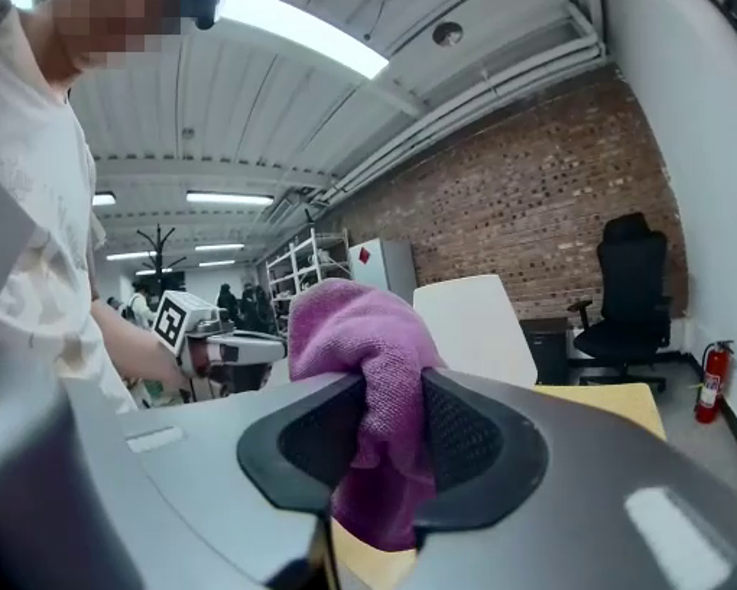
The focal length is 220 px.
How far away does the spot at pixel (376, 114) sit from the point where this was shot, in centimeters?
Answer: approx. 191.2 centimeters
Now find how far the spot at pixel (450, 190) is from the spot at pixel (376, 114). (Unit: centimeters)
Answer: approx. 118.5 centimeters
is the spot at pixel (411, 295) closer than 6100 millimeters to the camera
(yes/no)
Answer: yes
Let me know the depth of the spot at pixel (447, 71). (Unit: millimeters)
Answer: approx. 1295 millimeters
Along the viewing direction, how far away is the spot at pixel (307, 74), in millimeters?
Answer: approx. 1259 millimeters
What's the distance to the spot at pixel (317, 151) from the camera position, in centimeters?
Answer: approx. 248.1 centimeters
